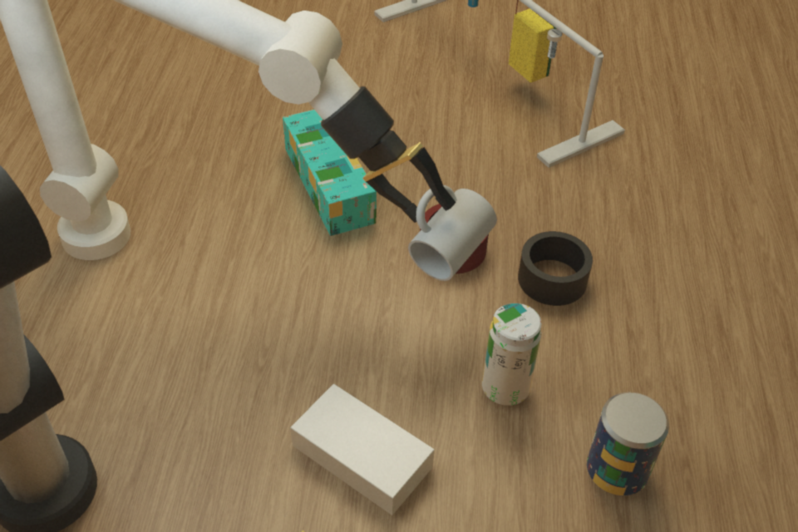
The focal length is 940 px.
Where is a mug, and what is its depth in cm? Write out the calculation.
Pixel: (450, 233)
Endpoints: (415, 263), (474, 192)
Size in the image = √((474 - 415)² + (263 - 192)²) = 92 px
Physical size ≈ 11.3 cm
Depth = focal length × physical size / size in the image = 940 × 11.3 / 92 = 115.5 cm
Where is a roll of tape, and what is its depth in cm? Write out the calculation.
Pixel: (557, 252)
Endpoints: (547, 304), (562, 232)
Size in the image = √((562 - 547)² + (304 - 232)²) = 74 px
Physical size ≈ 10.8 cm
Depth = focal length × physical size / size in the image = 940 × 10.8 / 74 = 137.2 cm
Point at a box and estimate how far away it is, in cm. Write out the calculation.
Pixel: (362, 448)
Endpoints: (308, 409), (416, 484)
Size in the image = √((416 - 308)² + (484 - 409)²) = 131 px
Physical size ≈ 15.7 cm
Depth = focal length × physical size / size in the image = 940 × 15.7 / 131 = 112.7 cm
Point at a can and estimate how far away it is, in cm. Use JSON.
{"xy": [627, 443], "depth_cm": 101.7}
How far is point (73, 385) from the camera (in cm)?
118.5
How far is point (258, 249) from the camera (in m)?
1.35
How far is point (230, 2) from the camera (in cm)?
104.6
